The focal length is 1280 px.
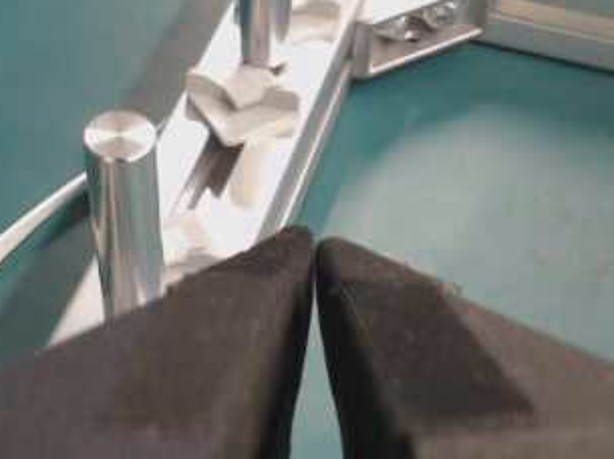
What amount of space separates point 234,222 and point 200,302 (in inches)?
5.43

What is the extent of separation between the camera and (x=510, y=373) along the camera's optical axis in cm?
10.7

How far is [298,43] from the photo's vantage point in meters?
0.296

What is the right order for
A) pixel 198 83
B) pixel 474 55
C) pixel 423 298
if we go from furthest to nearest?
pixel 474 55
pixel 198 83
pixel 423 298

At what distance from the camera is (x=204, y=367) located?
0.360 ft

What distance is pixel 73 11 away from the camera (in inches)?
13.67

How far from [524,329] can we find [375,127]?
0.678 ft

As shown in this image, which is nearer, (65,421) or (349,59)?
(65,421)

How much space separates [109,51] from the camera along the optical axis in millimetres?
337

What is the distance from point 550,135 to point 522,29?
3.2 cm

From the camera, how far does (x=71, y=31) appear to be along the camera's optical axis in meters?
0.341

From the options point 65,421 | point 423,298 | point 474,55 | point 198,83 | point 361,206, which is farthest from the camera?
point 474,55

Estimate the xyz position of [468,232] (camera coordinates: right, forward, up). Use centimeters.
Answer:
(3.8, 30.2, -0.1)

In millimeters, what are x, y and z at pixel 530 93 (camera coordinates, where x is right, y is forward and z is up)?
(58, 335, 35)

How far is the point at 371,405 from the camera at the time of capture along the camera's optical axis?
0.368ft

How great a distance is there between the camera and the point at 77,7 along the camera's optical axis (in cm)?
34.8

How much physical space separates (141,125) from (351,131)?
0.123 m

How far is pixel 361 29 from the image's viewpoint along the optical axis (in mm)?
316

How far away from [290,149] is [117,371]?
172mm

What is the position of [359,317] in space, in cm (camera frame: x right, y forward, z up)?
(0.5, 12.5, -0.9)

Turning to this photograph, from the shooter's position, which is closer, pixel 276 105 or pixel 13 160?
pixel 276 105

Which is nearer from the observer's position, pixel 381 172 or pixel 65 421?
pixel 65 421
